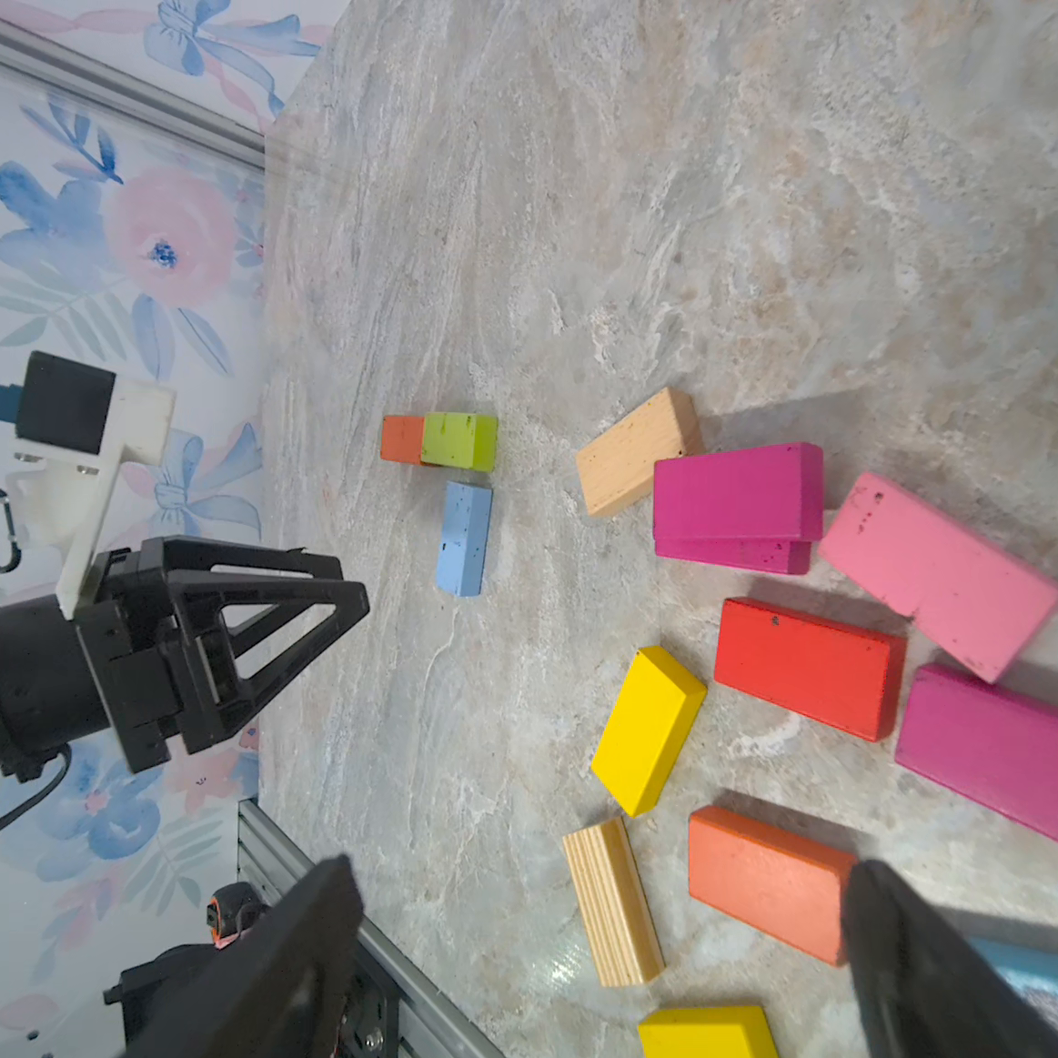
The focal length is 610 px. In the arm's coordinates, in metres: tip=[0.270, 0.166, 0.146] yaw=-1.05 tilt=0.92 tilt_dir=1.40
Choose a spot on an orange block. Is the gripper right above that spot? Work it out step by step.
Orange block: at (761, 873)
Spot straight below the gripper: (908, 754)
Error right in the image ≈ -0.051 m
Error up in the image ≈ -0.048 m
Image right, in the arm's axes = (cos(yaw), sin(yaw)) = (cos(-1.05), sin(-1.05)) = (0.498, -0.867)
Image up, in the arm's axes = (-sin(yaw), cos(yaw)) = (0.867, 0.498)
Move = error right * image right + error up * image up = -0.051 * (0.498, -0.867) + (-0.048) * (0.867, 0.498) = (-0.067, 0.020) m
New position = tip + move = (0.270, 0.166) + (-0.067, 0.020) = (0.203, 0.186) m
Distance to move = sqrt((-0.067)^2 + 0.020^2) = 0.070 m
Lined up (within 0.02 m)? 0.070 >= 0.02, so no
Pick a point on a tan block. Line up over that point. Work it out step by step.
Tan block: at (659, 429)
Spot straight below the gripper: (908, 754)
Error right in the image ≈ -0.094 m
Error up in the image ≈ 0.106 m
Image right, in the arm's axes = (cos(yaw), sin(yaw)) = (cos(-1.05), sin(-1.05)) = (0.498, -0.867)
Image up, in the arm's axes = (-sin(yaw), cos(yaw)) = (0.867, 0.498)
Move = error right * image right + error up * image up = -0.094 * (0.498, -0.867) + 0.106 * (0.867, 0.498) = (0.045, 0.134) m
New position = tip + move = (0.270, 0.166) + (0.045, 0.134) = (0.315, 0.300) m
Distance to move = sqrt(0.045^2 + 0.134^2) = 0.141 m
Lined up to begin with (within 0.02 m)? 0.141 >= 0.02, so no
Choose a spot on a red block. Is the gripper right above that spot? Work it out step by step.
Red block: at (828, 669)
Spot straight below the gripper: (908, 754)
Error right in the image ≈ -0.024 m
Error up in the image ≈ 0.021 m
Image right, in the arm's axes = (cos(yaw), sin(yaw)) = (cos(-1.05), sin(-1.05)) = (0.498, -0.867)
Image up, in the arm's axes = (-sin(yaw), cos(yaw)) = (0.867, 0.498)
Move = error right * image right + error up * image up = -0.024 * (0.498, -0.867) + 0.021 * (0.867, 0.498) = (0.006, 0.031) m
New position = tip + move = (0.270, 0.166) + (0.006, 0.031) = (0.276, 0.197) m
Distance to move = sqrt(0.006^2 + 0.031^2) = 0.032 m
Lined up (within 0.02 m)? 0.032 >= 0.02, so no
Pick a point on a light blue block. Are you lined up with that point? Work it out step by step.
Light blue block: at (464, 498)
Spot straight below the gripper: (908, 754)
Error right in the image ≈ -0.242 m
Error up in the image ≈ 0.093 m
Image right, in the arm's axes = (cos(yaw), sin(yaw)) = (cos(-1.05), sin(-1.05)) = (0.498, -0.867)
Image up, in the arm's axes = (-sin(yaw), cos(yaw)) = (0.867, 0.498)
Move = error right * image right + error up * image up = -0.242 * (0.498, -0.867) + 0.093 * (0.867, 0.498) = (-0.040, 0.256) m
New position = tip + move = (0.270, 0.166) + (-0.040, 0.256) = (0.230, 0.422) m
Distance to move = sqrt((-0.040)^2 + 0.256^2) = 0.259 m
Lined up (within 0.02 m)? 0.259 >= 0.02, so no
